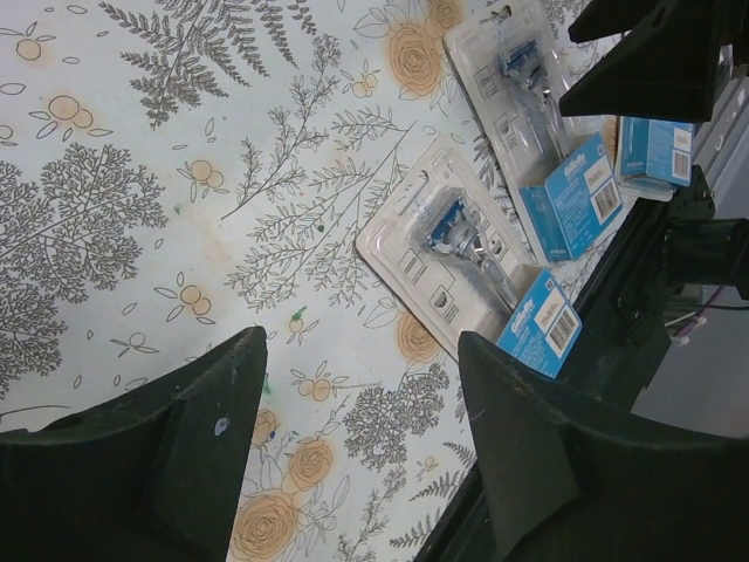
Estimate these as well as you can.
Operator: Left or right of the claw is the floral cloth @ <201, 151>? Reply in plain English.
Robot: The side of the gripper that the floral cloth @ <201, 151> is on is the left.
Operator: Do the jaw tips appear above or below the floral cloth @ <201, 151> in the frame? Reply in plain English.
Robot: In the frame, the jaw tips are below the floral cloth @ <201, 151>.
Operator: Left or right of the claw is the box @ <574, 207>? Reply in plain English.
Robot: The side of the gripper that the box @ <574, 207> is on is the right.
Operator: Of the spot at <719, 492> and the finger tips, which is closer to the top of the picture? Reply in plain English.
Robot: The finger tips are nearer the top of the picture than the spot at <719, 492>.
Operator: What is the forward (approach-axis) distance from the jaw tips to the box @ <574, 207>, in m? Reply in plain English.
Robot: Ignoring sideways offset, the box @ <574, 207> is ahead of the fingertips along the gripper's axis by 0.183 m.
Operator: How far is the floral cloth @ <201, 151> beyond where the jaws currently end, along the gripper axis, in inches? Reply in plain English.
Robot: Looking down the gripper's axis, the fingertips are behind the floral cloth @ <201, 151> by 4.3 in.
